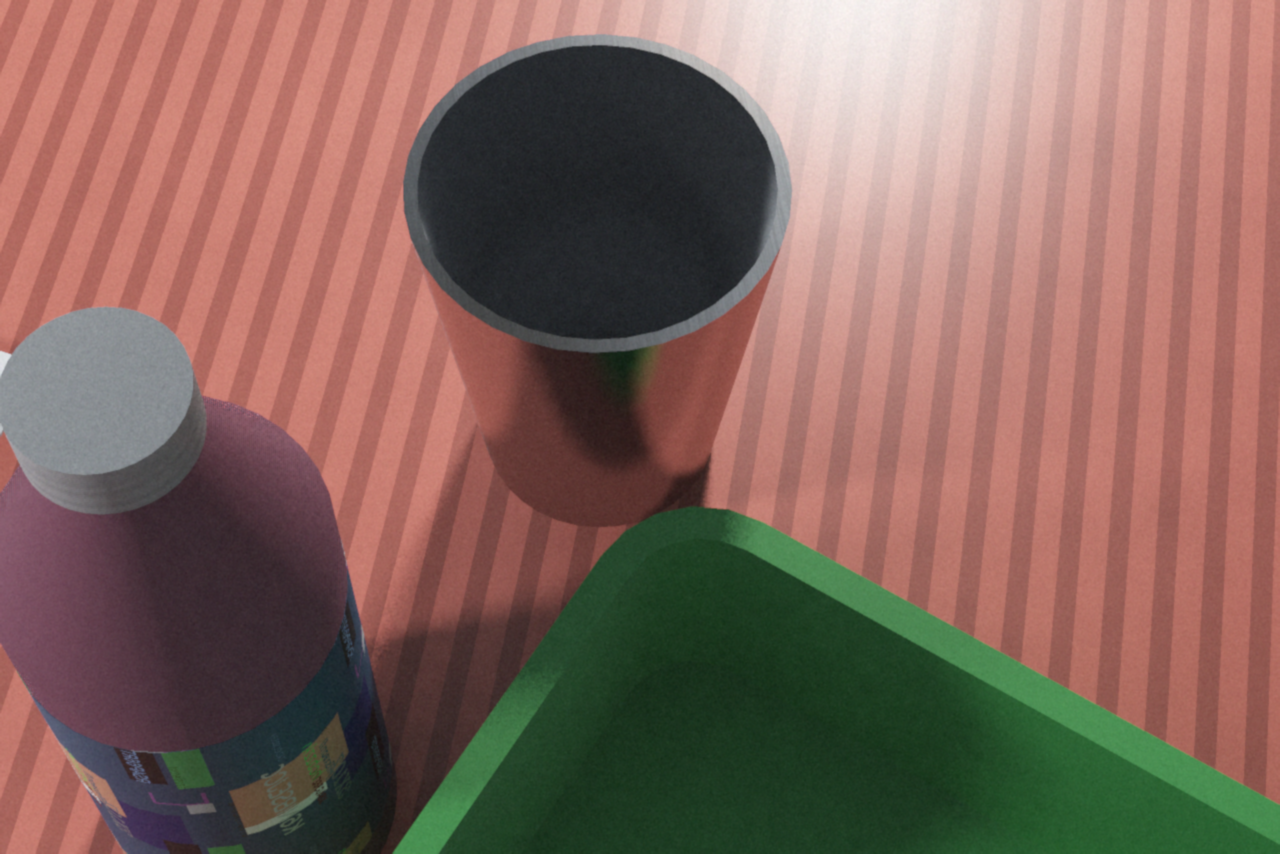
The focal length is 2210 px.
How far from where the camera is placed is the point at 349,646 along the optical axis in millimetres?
410

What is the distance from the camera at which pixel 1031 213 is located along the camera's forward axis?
578mm

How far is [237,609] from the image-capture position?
36.7 cm

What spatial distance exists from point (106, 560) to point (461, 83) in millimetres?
157

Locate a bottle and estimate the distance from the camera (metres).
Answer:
(183, 603), 0.361 metres

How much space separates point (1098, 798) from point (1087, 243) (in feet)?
0.570

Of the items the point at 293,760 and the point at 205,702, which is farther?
the point at 293,760

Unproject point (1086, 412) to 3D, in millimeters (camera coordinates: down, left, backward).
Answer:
(-4, -111, -548)

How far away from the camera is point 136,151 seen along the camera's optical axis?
584 millimetres

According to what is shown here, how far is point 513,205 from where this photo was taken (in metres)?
0.507

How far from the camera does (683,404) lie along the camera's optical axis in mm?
475

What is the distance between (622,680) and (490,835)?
0.183 feet

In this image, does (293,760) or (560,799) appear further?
(560,799)

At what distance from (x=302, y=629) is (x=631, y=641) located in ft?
0.387

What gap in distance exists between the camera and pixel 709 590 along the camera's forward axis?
0.477 meters

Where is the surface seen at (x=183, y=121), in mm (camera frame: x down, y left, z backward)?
(-82, 122, -589)

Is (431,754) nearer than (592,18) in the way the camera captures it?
Yes

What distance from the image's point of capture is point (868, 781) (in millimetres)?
497
